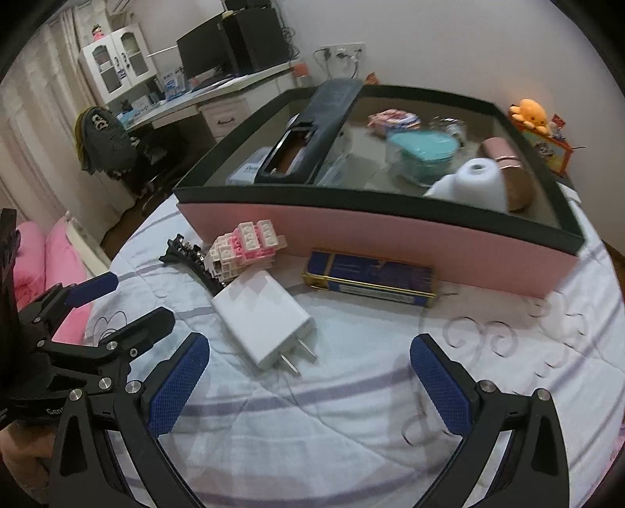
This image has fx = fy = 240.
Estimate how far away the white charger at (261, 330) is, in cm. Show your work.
True span ≈ 3.8 cm
Opposite edges: (242, 348), (295, 301)
Span in pixels = √((295 - 242)² + (348 - 301)²) = 71 px
Depth = focal length · true span / span in pixels = 240 · 3.8 / 71 = 12.8 cm
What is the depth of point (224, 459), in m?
0.096
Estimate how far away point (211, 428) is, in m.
0.107
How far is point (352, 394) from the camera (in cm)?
10.9
